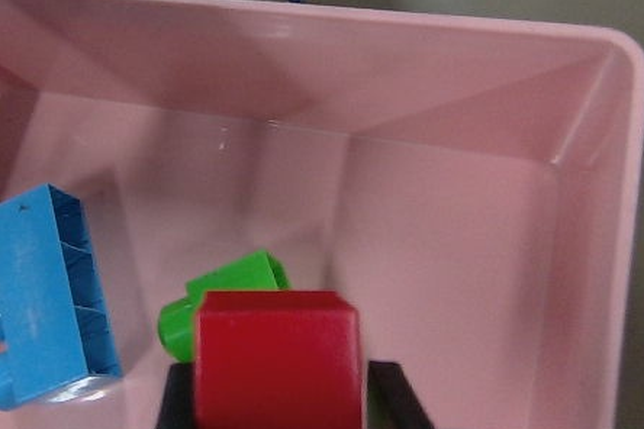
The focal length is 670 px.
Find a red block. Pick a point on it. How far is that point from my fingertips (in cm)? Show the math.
Where the fingertips would meet: at (283, 402), depth: about 16.0 cm
Red block: at (277, 365), depth: about 12.1 cm
Ahead = object depth - fingertip depth = 12.1 - 16.0 = -3.9 cm
Right of the fingertips: about -0.4 cm
Down from the fingertips: about -2.1 cm
Total distance = sqrt(ahead^2 + right^2 + down^2) = sqrt((-3.9)^2 + (-0.4)^2 + (-2.1)^2) = 4.4 cm
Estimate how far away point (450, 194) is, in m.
0.30
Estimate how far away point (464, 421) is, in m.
0.27
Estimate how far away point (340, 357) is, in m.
0.12
